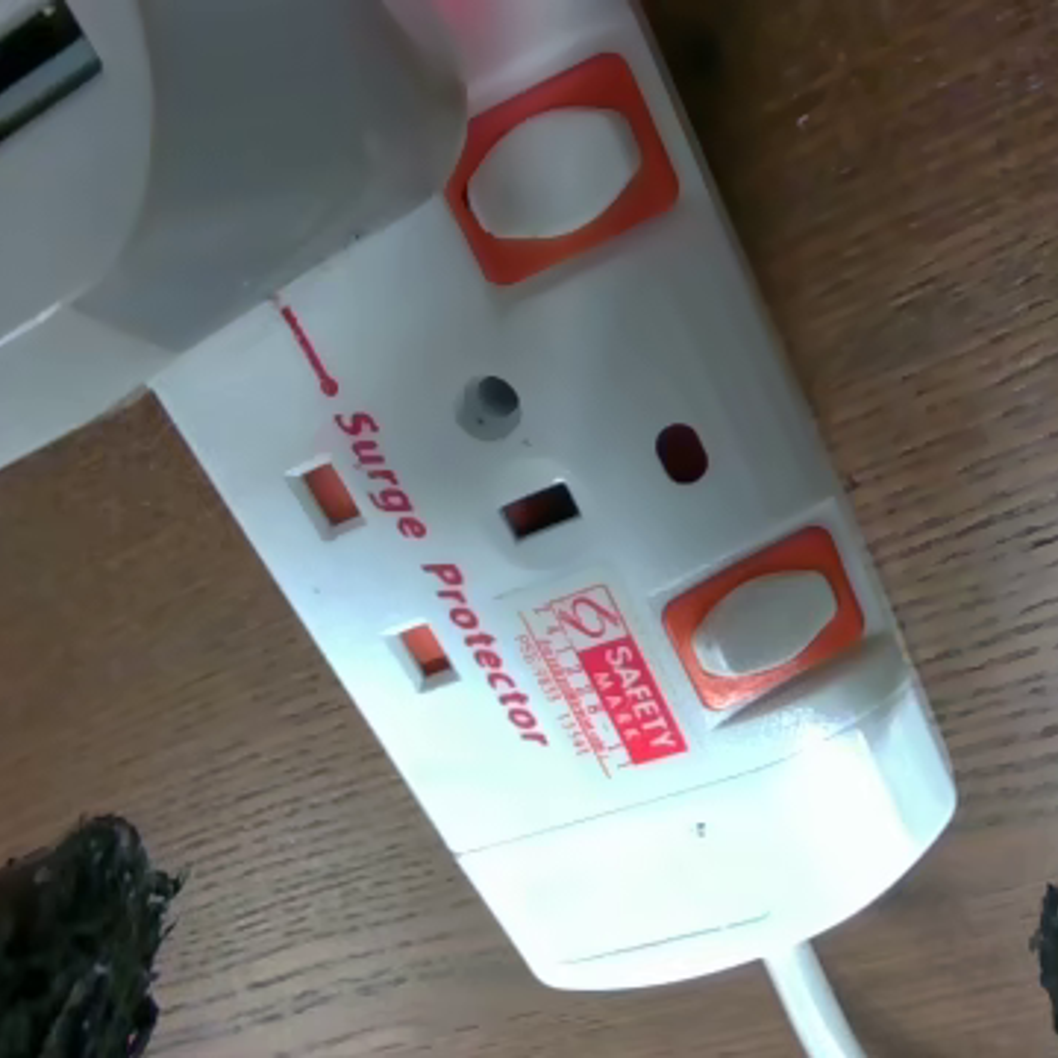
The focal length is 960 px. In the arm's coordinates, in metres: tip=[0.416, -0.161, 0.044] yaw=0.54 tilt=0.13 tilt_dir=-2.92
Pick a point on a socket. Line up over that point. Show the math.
Socket: pixel (559, 559)
Where the gripper would land: (634, 739)
Offset right in the picture ≈ -0.009 m
Offset up in the picture ≈ 0.023 m
Picture right, in the arm's axes = (cos(yaw), sin(yaw)) = (cos(0.54), sin(0.54)) = (0.858, 0.514)
Picture up, in the arm's axes = (-sin(yaw), cos(yaw)) = (-0.514, 0.858)
Move = offset right × picture right + offset up × picture up = -0.009 × (0.858, 0.514) + 0.023 × (-0.514, 0.858) = (-0.020, 0.015) m
Goal = tip + move = (0.416, -0.161) + (-0.020, 0.015) = (0.396, -0.146) m
Distance to move = √((-0.020)² + 0.015²) = 0.025 m
Lined up before moving (within 0.02 m)? 0.025 ≥ 0.02, so no
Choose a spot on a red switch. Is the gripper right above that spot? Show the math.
Red switch: pixel (753, 621)
Where the gripper would land: (634, 739)
Offset right in the picture ≈ 0.013 m
Offset up in the picture ≈ 0.016 m
Picture right, in the arm's axes = (cos(yaw), sin(yaw)) = (cos(0.54), sin(0.54)) = (0.858, 0.514)
Picture up, in the arm's axes = (-sin(yaw), cos(yaw)) = (-0.514, 0.858)
Move = offset right × picture right + offset up × picture up = 0.013 × (0.858, 0.514) + 0.016 × (-0.514, 0.858) = (0.003, 0.020) m
Goal = tip + move = (0.416, -0.161) + (0.003, 0.020) = (0.419, -0.141) m
Distance to move = √(0.003² + 0.020²) = 0.02022 m
Lined up (within 0.02 m)? 0.02022 ≥ 0.02, so no
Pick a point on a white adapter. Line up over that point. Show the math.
White adapter: pixel (4, 204)
Where the gripper would land: (634, 739)
Offset right in the picture ≈ -0.041 m
Offset up in the picture ≈ 0.063 m
Picture right, in the arm's axes = (cos(yaw), sin(yaw)) = (cos(0.54), sin(0.54)) = (0.858, 0.514)
Picture up, in the arm's axes = (-sin(yaw), cos(yaw)) = (-0.514, 0.858)
Move = offset right × picture right + offset up × picture up = -0.041 × (0.858, 0.514) + 0.063 × (-0.514, 0.858) = (-0.068, 0.033) m
Goal = tip + move = (0.416, -0.161) + (-0.068, 0.033) = (0.348, -0.128) m
Distance to move = √((-0.068)² + 0.033²) = 0.076 m
Lined up before moving (within 0.02 m)? 0.076 ≥ 0.02, so no
